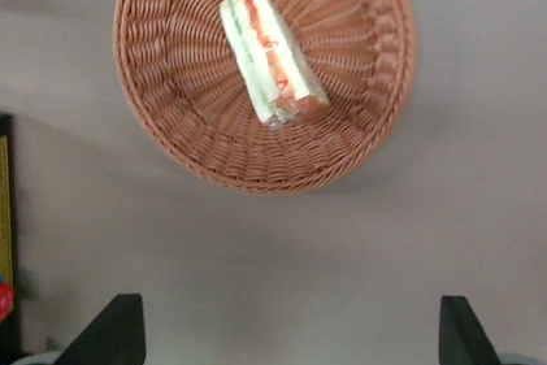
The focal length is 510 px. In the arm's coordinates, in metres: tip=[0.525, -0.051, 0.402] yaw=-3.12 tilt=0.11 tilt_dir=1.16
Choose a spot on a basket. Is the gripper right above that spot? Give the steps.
Basket: pixel (356, 127)
Spot straight below the gripper: (336, 95)
Error right in the picture ≈ 0.021 m
Error up in the picture ≈ -0.031 m
Picture right, in the arm's axes = (cos(yaw), sin(yaw)) = (cos(-3.12), sin(-3.12)) = (-1.000, -0.022)
Picture up, in the arm's axes = (-sin(yaw), cos(yaw)) = (0.022, -1.000)
Move = error right · picture right + error up · picture up = 0.021 · (-1.000, -0.022) + (-0.031) · (0.022, -1.000) = (-0.022, 0.031) m
New position = tip + move = (0.525, -0.051) + (-0.022, 0.031) = (0.503, -0.020) m
Length of the move = √((-0.022)² + 0.031²) = 0.038 m
Lined up (within 0.02 m)? 0.038 ≥ 0.02, so no
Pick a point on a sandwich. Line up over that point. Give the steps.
Sandwich: pixel (268, 53)
Spot straight below the gripper: (336, 95)
Error right in the picture ≈ -0.056 m
Error up in the picture ≈ 0.052 m
Picture right, in the arm's axes = (cos(yaw), sin(yaw)) = (cos(-3.12), sin(-3.12)) = (-1.000, -0.022)
Picture up, in the arm's axes = (-sin(yaw), cos(yaw)) = (0.022, -1.000)
Move = error right · picture right + error up · picture up = -0.056 · (-1.000, -0.022) + 0.052 · (0.022, -1.000) = (0.057, -0.051) m
New position = tip + move = (0.525, -0.051) + (0.057, -0.051) = (0.582, -0.102) m
Length of the move = √(0.057² + (-0.051)²) = 0.076 m
Lined up already (within 0.02 m)? 0.076 ≥ 0.02, so no
